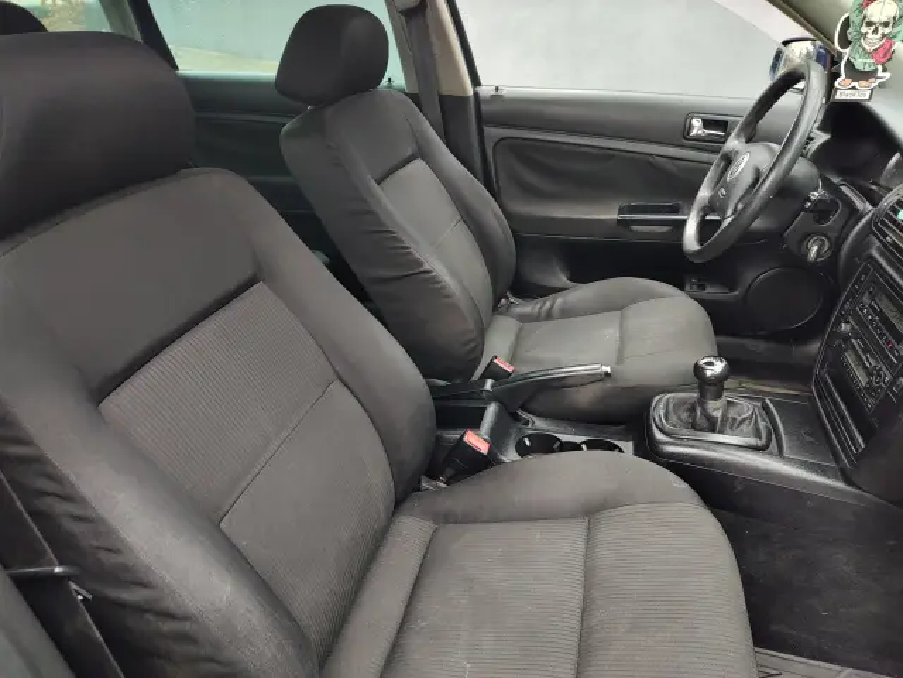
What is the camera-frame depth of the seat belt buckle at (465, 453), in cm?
98.9
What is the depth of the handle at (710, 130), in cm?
139.7
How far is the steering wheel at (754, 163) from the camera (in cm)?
111.5
